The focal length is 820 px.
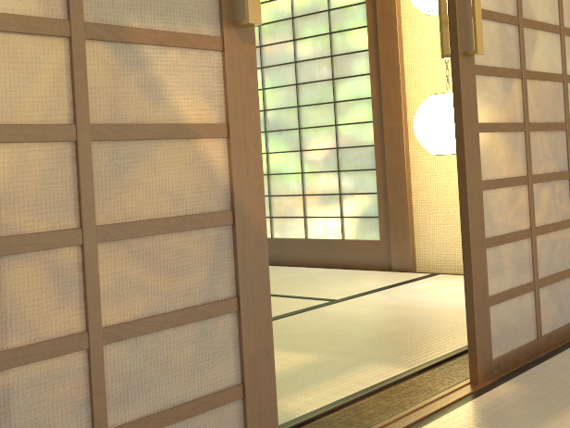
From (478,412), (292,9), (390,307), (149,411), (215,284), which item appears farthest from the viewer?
(292,9)

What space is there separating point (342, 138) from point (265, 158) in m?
0.68

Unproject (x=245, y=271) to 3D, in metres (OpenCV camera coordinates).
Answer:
(-0.08, 0.12, 1.73)

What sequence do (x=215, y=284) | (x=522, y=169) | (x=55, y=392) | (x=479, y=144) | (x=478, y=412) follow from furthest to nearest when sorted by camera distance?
(x=522, y=169)
(x=479, y=144)
(x=478, y=412)
(x=215, y=284)
(x=55, y=392)

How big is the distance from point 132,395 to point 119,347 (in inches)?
3.7

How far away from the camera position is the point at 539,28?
2969 mm

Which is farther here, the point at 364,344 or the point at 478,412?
the point at 364,344

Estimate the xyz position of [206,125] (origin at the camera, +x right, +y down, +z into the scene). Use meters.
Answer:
(-0.16, -0.18, 1.65)

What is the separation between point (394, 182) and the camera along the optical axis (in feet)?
16.6

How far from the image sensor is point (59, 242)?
4.49 feet

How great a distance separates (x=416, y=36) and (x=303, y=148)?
1.10 metres

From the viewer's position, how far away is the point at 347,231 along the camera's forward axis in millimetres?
5386

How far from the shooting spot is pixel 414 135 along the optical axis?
4996mm

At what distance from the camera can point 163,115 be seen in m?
1.56

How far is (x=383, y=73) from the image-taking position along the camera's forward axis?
5.03m

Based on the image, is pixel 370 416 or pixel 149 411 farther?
pixel 370 416

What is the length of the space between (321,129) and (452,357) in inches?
109

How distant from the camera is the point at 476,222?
255 cm

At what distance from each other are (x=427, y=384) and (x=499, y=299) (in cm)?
36

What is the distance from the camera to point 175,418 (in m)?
1.58

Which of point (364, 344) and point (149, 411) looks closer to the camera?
point (149, 411)

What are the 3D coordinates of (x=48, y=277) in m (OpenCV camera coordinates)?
(-0.40, 0.11, 1.36)

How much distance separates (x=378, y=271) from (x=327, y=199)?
658 millimetres
